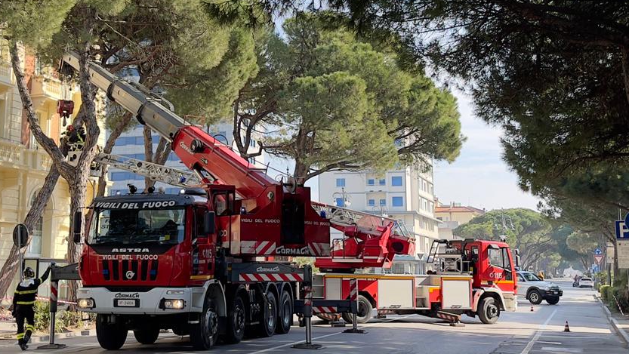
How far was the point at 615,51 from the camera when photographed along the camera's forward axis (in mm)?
16775

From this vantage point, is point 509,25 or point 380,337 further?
point 380,337

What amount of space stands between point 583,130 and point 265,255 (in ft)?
27.7

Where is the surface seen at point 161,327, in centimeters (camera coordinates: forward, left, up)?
(1705, 299, -292)

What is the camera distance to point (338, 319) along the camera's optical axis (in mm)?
26605

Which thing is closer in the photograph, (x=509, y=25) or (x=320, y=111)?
(x=509, y=25)

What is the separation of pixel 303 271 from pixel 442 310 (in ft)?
25.7

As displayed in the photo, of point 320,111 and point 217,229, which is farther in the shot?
point 320,111

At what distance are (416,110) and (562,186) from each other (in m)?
6.48

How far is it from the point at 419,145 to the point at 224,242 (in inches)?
849

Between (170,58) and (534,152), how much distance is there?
10.5 meters

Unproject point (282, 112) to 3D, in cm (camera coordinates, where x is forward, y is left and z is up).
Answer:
(3456, 130, 255)

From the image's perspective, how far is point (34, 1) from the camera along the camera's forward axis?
14960 millimetres

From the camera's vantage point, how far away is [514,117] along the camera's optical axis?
2177 cm

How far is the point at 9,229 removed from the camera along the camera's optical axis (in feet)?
109

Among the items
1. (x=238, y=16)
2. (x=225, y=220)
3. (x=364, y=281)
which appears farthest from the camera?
(x=364, y=281)

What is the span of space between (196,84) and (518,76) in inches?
485

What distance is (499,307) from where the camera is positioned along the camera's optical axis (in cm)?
2950

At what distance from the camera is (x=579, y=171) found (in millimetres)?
26805

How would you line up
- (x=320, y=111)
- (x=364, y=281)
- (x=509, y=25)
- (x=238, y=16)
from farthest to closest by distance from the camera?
(x=320, y=111) → (x=364, y=281) → (x=509, y=25) → (x=238, y=16)

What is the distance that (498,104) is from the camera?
19.2 metres

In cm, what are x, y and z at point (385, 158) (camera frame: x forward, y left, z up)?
(3546, -281, 75)

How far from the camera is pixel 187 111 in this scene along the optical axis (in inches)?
1084
